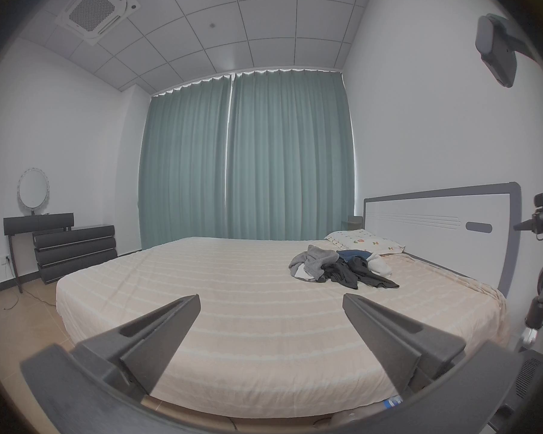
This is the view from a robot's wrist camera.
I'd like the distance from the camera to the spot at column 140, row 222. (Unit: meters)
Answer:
Depth: 2.15 m.
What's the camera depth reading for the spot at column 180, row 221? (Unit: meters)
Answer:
It's roughly 2.09 m from the lens.
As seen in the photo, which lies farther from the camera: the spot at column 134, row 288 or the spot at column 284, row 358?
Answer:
I'd go with the spot at column 134, row 288.
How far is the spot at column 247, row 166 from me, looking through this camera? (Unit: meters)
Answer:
About 1.96 m.
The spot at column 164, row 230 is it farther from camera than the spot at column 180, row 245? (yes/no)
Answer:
Yes
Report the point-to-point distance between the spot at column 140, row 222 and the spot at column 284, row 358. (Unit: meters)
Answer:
Somewhere around 2.95 m.
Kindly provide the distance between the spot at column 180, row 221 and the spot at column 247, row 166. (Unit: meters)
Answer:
I'd say 1.27 m.
